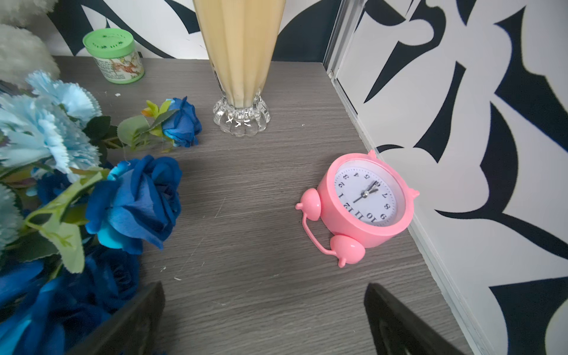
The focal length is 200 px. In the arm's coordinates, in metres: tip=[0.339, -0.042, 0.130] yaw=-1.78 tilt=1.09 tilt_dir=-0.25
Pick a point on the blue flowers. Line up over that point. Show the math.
Blue flowers: at (135, 200)
Spot straight below the gripper: (264, 313)
Error right in the picture ≈ -0.101 m
Error up in the picture ≈ 0.058 m
Picture right, in the arm's axes = (cos(yaw), sin(yaw)) = (cos(-1.78), sin(-1.78)) = (-0.208, -0.978)
Picture up, in the arm's axes = (-sin(yaw), cos(yaw)) = (0.978, -0.208)
Move = error right × picture right + error up × picture up = -0.101 × (-0.208, -0.978) + 0.058 × (0.978, -0.208) = (0.078, 0.087) m
Goal = tip + move = (0.339, -0.042) + (0.078, 0.087) = (0.417, 0.045) m
Distance to move = √(0.078² + 0.087²) = 0.117 m
Lined up to begin with (within 0.02 m)? 0.117 ≥ 0.02, so no
